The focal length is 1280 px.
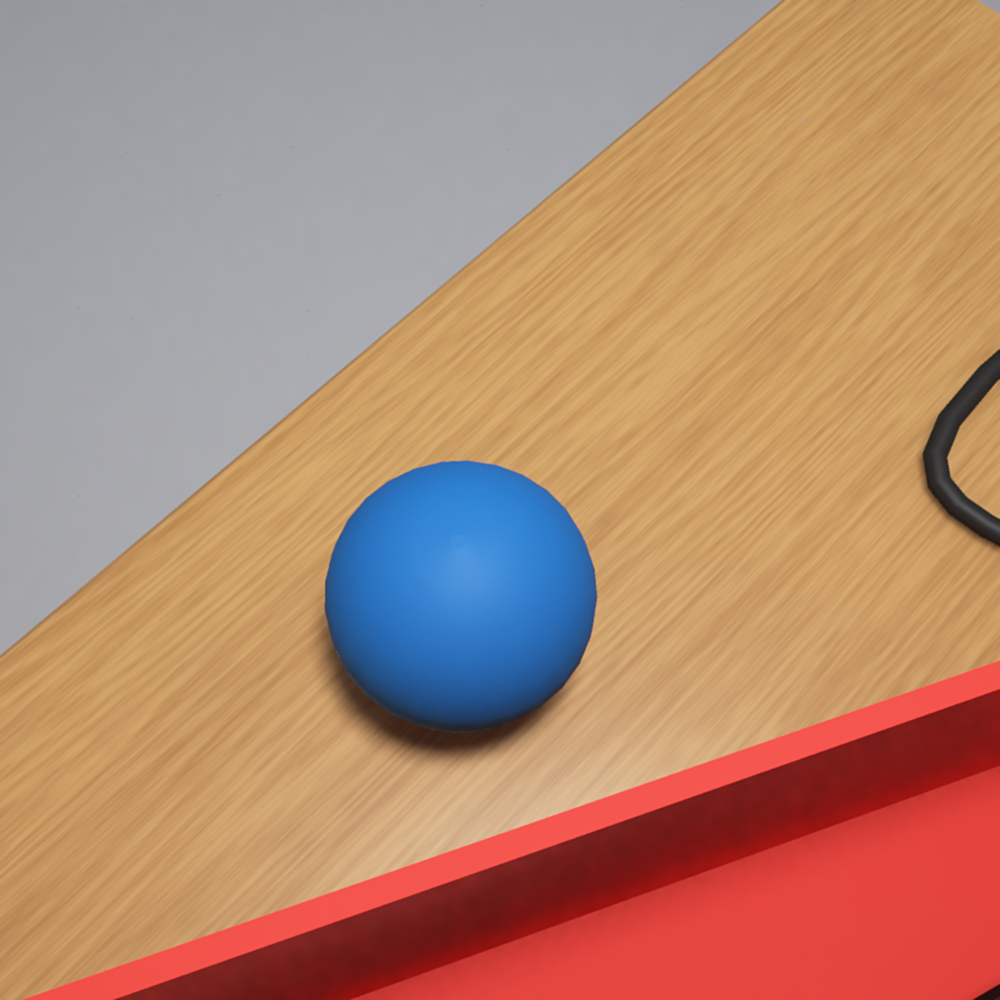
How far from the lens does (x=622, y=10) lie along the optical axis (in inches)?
57.10

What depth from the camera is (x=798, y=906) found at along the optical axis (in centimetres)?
31.5

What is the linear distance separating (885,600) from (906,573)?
0.01 metres

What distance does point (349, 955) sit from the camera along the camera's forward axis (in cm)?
23.9

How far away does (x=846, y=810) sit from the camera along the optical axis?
302 mm

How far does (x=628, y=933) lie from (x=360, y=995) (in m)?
0.07

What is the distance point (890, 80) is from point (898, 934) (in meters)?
0.28

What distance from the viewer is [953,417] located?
0.37 metres

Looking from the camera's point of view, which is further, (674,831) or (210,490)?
(210,490)

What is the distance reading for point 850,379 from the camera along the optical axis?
382 mm

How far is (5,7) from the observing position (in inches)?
56.95

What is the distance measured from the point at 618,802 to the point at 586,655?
0.14 metres

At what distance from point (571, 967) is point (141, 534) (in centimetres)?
93.2

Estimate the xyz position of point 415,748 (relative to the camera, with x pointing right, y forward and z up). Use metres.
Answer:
(-0.022, 0.334, -0.065)

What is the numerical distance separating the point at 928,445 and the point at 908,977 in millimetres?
145

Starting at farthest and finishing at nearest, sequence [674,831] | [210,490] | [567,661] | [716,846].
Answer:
1. [210,490]
2. [567,661]
3. [716,846]
4. [674,831]

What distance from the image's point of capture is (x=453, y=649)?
0.933 feet

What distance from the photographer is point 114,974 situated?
0.646 feet

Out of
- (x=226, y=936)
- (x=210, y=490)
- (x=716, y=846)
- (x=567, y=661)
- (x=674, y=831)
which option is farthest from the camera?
(x=210, y=490)

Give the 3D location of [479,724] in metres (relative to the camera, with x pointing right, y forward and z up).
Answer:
(-0.005, 0.301, -0.053)

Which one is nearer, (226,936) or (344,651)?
(226,936)

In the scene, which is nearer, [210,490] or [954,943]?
[954,943]

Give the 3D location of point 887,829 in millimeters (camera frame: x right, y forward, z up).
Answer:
(97, 323, -83)
